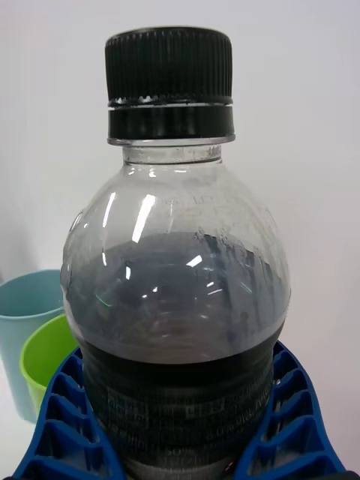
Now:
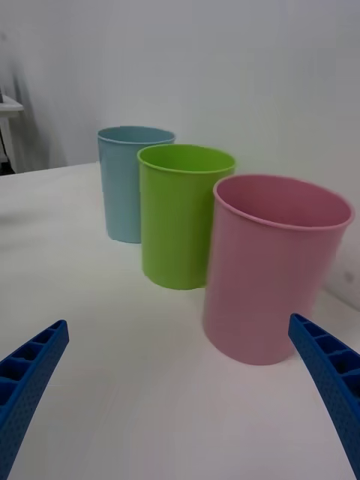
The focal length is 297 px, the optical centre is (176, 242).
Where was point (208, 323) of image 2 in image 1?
out of view
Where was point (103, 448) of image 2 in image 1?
out of view
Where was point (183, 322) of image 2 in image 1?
out of view
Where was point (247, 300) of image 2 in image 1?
out of view
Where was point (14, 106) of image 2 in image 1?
out of view
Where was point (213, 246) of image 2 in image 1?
out of view
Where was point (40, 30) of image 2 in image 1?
out of view
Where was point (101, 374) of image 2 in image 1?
out of view
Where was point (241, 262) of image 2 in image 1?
out of view
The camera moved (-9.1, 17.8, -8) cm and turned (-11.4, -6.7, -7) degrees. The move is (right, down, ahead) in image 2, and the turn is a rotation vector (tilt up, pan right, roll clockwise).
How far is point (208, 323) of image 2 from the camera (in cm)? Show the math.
Match in image 1: out of view, so can't triangulate
Depth ≈ 43.0 cm
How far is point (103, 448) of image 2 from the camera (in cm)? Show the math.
Match in image 1: out of view, so can't triangulate
Depth ≈ 30.7 cm
